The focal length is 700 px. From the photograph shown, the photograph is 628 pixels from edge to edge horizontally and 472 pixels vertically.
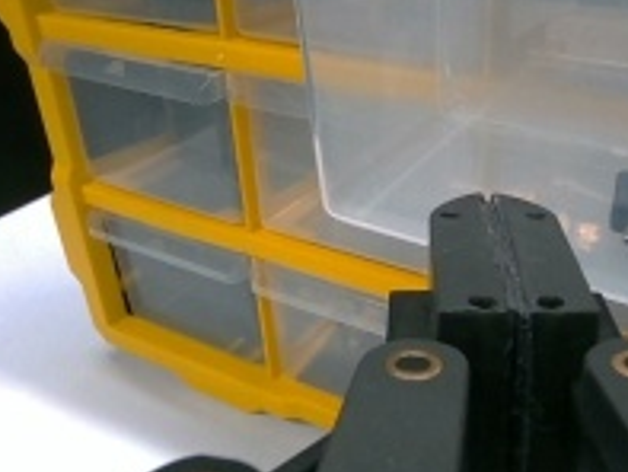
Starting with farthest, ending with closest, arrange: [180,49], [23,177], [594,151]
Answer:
[23,177], [180,49], [594,151]

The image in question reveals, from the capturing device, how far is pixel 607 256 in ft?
0.42

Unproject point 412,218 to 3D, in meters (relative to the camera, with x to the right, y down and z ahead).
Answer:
(0.023, -0.004, 0.155)

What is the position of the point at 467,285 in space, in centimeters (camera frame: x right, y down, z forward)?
(2.0, 0.6, 8.8)

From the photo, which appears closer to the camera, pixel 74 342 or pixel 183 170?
pixel 183 170

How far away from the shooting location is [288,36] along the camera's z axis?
28.8cm

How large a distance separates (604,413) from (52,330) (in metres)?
0.48

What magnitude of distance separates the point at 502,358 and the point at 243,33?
24.5 cm

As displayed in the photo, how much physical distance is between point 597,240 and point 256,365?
0.30 m

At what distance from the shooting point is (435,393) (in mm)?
69

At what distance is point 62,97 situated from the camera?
389 millimetres

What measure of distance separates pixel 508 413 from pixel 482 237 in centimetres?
3.0

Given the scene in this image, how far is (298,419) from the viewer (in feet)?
1.32

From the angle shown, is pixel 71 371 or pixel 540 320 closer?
pixel 540 320

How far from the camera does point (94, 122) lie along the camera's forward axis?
389 millimetres

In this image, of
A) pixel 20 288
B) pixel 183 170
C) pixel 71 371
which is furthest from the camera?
pixel 20 288

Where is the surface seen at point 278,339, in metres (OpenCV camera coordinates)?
(-0.017, 0.055, 0.383)

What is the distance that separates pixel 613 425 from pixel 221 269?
1.014 ft

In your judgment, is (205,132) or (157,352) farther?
(157,352)

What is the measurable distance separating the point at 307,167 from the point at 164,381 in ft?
0.65

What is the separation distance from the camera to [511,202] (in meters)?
0.12

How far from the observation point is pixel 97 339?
1.603ft

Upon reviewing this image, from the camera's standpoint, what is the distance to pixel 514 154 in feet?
0.41
